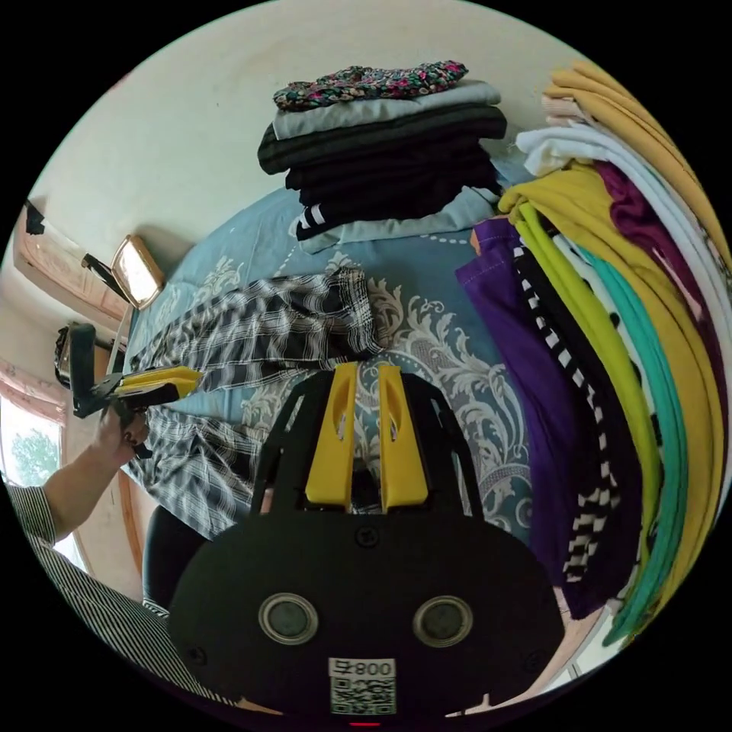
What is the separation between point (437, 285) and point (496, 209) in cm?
16.8

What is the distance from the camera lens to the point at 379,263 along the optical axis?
0.928ft

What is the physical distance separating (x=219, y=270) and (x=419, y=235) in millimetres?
518

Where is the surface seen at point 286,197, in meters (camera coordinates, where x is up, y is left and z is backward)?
(0.491, 0.232, -0.462)

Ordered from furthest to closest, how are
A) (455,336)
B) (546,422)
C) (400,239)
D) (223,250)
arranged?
(223,250), (400,239), (455,336), (546,422)

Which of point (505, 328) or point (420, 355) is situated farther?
point (420, 355)

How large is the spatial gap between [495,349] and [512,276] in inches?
2.99

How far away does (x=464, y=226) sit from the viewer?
250 mm

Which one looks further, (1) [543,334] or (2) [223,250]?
(2) [223,250]

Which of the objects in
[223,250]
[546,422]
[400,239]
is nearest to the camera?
[546,422]

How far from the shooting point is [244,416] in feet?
0.92

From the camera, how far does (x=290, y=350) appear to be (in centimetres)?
27.3

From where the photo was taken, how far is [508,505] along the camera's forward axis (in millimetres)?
151

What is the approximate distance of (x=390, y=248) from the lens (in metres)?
0.29

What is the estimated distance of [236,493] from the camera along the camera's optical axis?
0.23 meters

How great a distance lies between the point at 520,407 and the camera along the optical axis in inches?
6.97

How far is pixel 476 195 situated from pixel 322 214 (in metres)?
0.22

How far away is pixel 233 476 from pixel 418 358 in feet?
0.95

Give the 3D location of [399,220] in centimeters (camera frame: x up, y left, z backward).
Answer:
(22.8, -4.6, -27.5)

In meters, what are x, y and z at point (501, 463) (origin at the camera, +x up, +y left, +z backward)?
(-0.086, -0.125, -0.169)

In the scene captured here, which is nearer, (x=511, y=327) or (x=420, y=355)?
(x=511, y=327)

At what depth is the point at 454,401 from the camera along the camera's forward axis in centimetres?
20.1

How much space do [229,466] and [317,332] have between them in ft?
0.74
